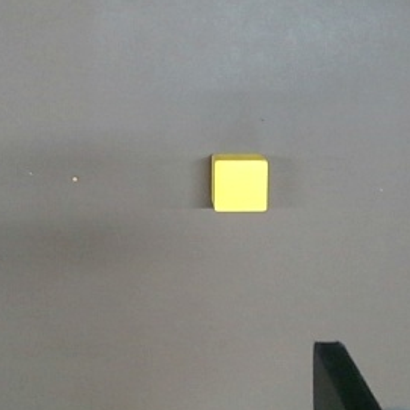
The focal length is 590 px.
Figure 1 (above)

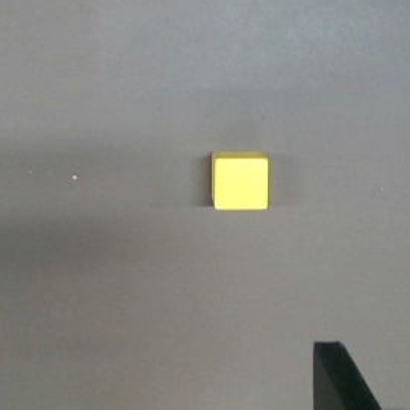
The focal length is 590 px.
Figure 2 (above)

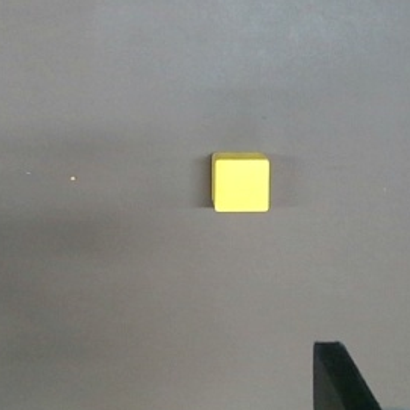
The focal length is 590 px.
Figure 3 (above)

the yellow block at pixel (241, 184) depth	54.0 cm
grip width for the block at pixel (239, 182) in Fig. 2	5.6 cm
